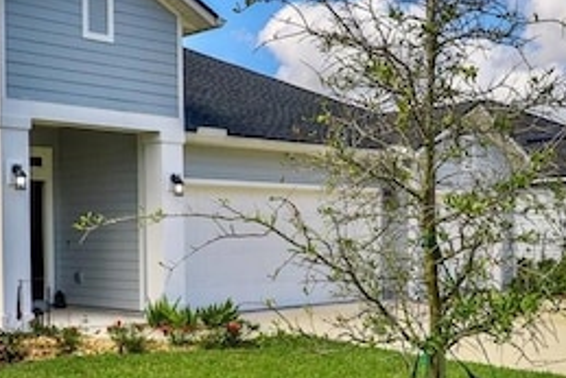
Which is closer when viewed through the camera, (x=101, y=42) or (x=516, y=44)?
(x=516, y=44)

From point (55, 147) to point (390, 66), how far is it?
11915mm

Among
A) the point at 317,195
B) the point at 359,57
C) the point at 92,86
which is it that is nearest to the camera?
the point at 359,57

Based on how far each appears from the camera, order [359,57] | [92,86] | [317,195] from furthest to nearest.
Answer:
[317,195], [92,86], [359,57]

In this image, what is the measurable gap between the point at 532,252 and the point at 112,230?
9.73 metres

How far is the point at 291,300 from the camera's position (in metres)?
15.8

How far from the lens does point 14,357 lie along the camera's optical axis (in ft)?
28.6

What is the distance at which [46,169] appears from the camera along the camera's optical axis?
47.7 ft

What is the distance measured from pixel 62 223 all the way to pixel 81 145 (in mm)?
1560

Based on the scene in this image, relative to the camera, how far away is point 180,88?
13.0 metres

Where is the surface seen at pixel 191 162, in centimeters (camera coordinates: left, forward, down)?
(159, 1394, -45)

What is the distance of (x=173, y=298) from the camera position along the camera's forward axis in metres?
12.9

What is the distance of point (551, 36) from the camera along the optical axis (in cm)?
412

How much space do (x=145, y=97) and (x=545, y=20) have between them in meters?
9.08

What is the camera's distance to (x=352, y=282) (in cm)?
385

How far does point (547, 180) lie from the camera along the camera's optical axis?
13.5 feet

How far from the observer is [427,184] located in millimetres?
3825

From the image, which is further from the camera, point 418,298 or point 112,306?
point 112,306

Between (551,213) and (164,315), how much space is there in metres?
7.55

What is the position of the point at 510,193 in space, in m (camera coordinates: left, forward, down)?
(-0.94, 3.68, 0.02)

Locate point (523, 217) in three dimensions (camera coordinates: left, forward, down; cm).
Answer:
(-114, 423, 14)

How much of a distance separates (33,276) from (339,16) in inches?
454

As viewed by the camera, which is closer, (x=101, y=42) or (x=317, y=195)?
(x=101, y=42)
